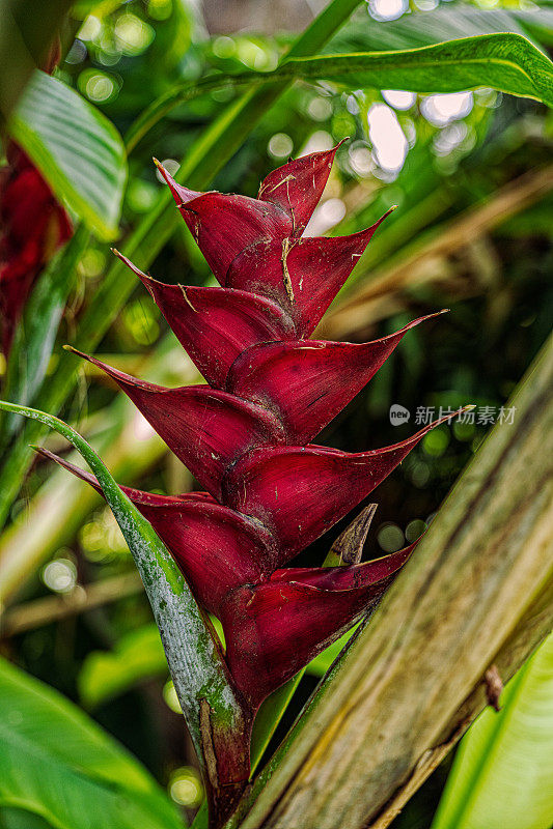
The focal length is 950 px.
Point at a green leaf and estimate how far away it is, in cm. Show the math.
Location: (74, 151)
Endpoints: (30, 81), (117, 232)
Size in pixels = sqrt((117 - 30)**2 + (232 - 81)**2) = 174 px
Actual size ~ 12.0 cm
Depth = focal length * actual size / size in pixels = 950 * 12.0 / 174 = 65.5 cm
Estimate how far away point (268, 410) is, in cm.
52.7
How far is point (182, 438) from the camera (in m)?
0.536
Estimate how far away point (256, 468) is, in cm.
51.7
